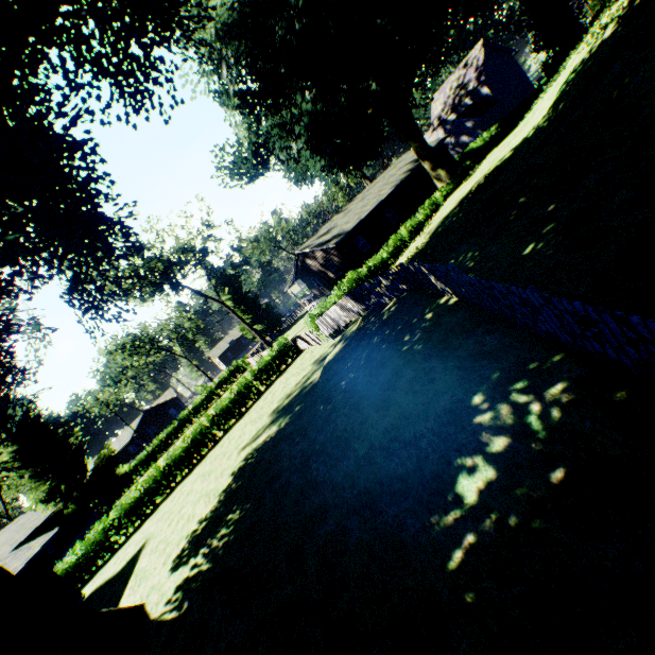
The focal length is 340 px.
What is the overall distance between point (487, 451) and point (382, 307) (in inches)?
384

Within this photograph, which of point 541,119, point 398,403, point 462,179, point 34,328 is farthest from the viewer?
point 462,179

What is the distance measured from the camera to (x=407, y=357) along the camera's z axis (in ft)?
31.3

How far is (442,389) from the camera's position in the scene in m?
7.53

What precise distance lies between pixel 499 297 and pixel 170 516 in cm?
1954

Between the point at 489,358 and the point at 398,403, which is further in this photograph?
the point at 398,403

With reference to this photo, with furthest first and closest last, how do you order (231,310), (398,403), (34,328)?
1. (231,310)
2. (34,328)
3. (398,403)

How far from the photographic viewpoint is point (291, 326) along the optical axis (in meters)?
52.7

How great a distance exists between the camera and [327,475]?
30.1 feet

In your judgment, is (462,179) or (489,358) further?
(462,179)

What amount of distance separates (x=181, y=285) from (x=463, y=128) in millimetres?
45521

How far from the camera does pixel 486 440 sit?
5721 mm

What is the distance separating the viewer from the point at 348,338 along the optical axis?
17.4m

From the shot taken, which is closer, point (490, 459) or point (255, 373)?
point (490, 459)

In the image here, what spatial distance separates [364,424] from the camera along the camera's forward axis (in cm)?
911

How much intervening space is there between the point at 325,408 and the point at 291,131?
18916 millimetres

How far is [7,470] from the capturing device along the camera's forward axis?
13853 mm

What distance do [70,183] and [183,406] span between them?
63319mm

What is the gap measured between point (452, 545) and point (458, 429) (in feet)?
6.30

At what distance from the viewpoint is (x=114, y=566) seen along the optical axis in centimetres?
1861

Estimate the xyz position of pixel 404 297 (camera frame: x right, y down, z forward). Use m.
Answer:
(2.98, -1.14, 13.09)

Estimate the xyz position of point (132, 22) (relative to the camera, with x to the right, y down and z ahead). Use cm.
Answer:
(-593, -925, 1017)

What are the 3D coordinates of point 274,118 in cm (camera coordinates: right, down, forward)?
(-356, -1403, 2264)
